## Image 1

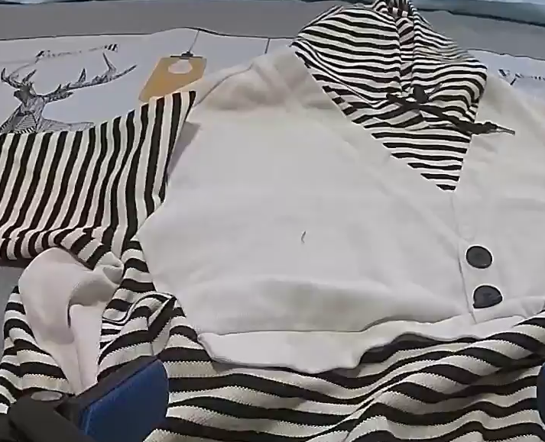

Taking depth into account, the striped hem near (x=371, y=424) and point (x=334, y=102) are 38.7cm apart.
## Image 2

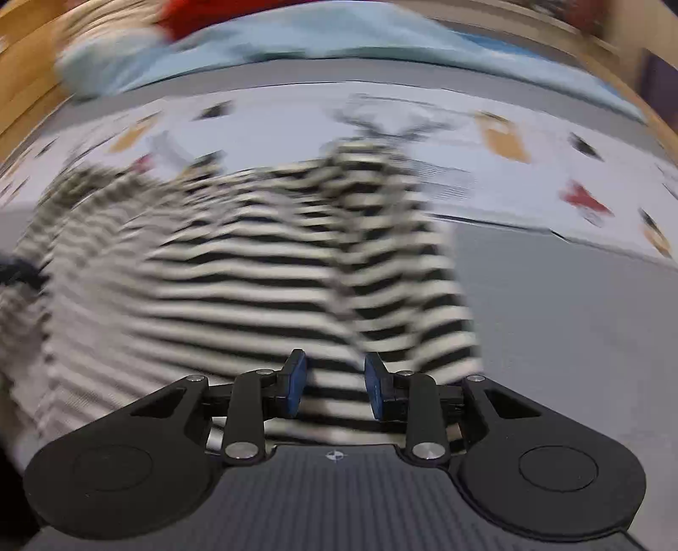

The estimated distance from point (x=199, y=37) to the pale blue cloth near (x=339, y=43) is 41.4cm.
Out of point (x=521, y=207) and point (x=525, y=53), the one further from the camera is point (x=525, y=53).
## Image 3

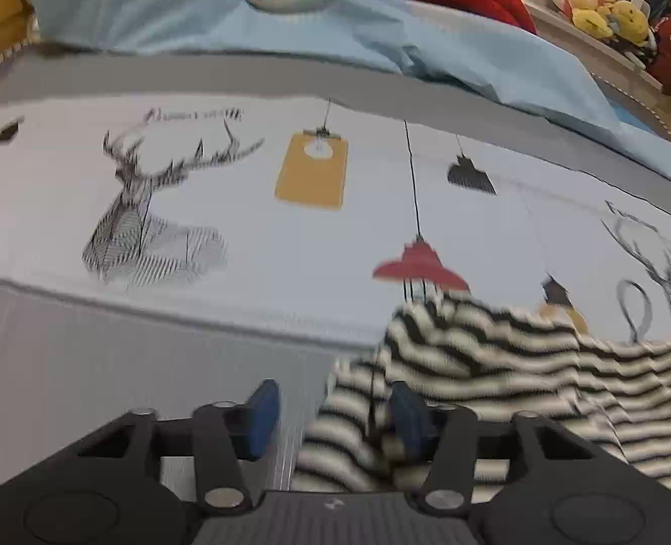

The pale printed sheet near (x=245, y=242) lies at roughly 28.6cm from the camera.
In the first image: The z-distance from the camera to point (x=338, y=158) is 51.1cm.
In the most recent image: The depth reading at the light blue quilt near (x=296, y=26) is 54.9cm.
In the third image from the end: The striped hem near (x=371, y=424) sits 26.0cm from the camera.
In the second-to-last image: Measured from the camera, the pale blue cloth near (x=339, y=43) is 54.0cm away.
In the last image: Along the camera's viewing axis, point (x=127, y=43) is 50.9cm out.
